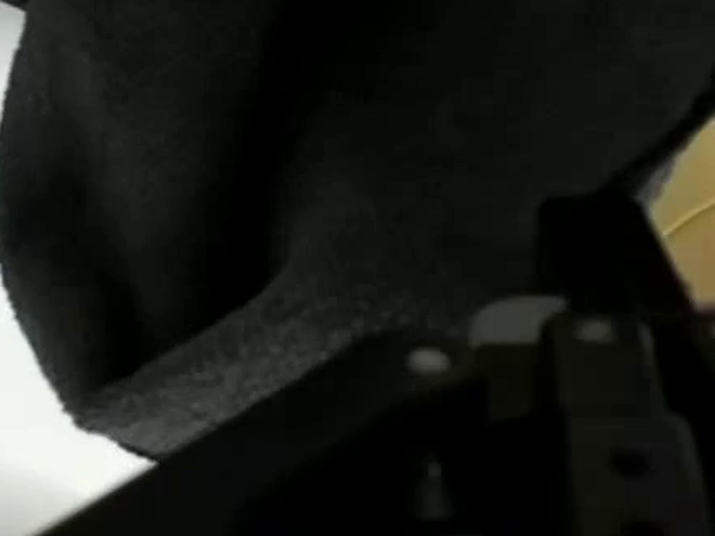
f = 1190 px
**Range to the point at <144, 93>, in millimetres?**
201

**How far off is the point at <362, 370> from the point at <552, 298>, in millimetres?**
35

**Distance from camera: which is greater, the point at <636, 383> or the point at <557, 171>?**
point at <557, 171>

